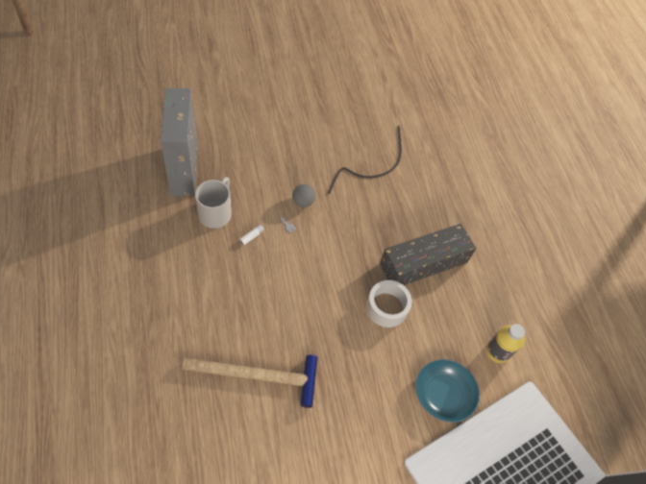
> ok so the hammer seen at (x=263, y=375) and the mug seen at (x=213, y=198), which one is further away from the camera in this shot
The mug is more distant.
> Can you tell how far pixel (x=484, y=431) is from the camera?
About 4.4 feet from the camera.
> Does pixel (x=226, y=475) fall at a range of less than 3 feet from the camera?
no
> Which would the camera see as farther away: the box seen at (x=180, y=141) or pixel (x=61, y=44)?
Pixel (x=61, y=44) is the farther one.
